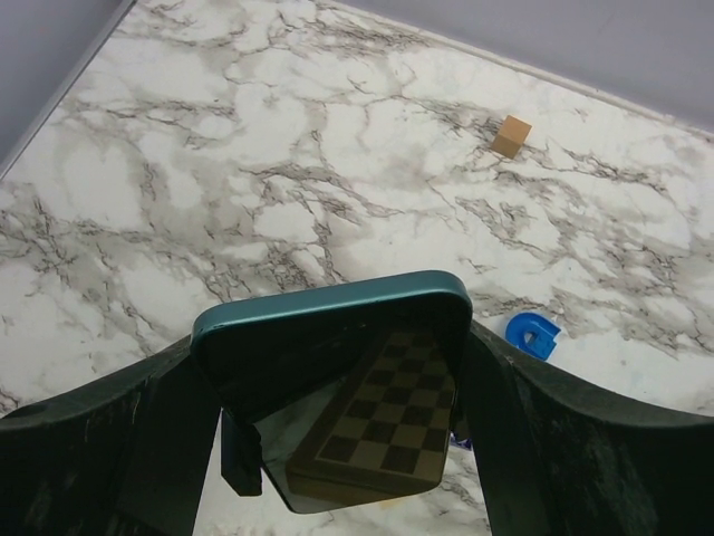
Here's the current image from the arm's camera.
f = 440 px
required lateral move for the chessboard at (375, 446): Right
